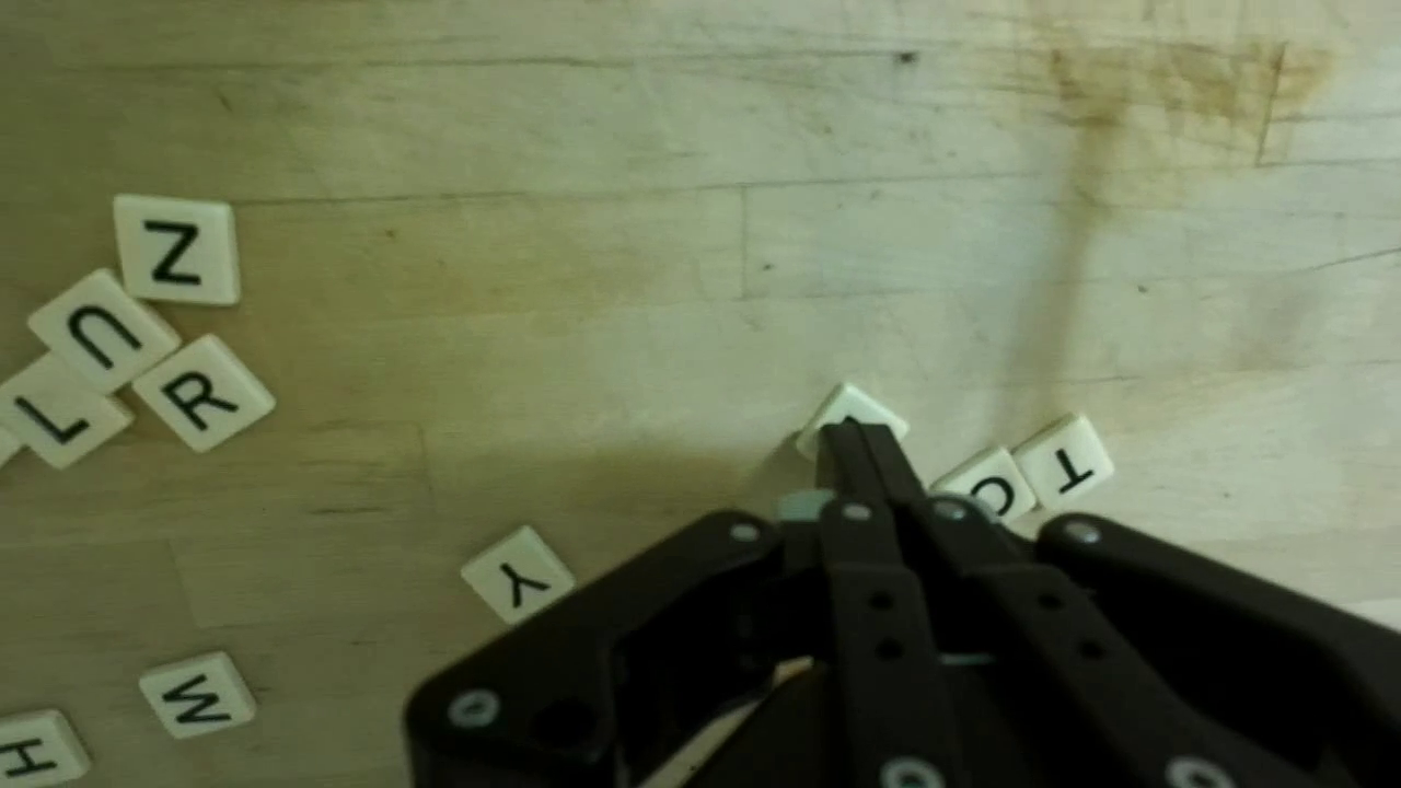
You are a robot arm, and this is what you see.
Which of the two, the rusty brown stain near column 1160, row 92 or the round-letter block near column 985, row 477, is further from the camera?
round-letter block
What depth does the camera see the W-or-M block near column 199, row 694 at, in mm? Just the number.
182
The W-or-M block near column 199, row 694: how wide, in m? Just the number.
0.021
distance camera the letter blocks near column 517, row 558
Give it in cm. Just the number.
18.0
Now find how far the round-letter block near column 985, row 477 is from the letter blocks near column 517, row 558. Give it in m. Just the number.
0.109
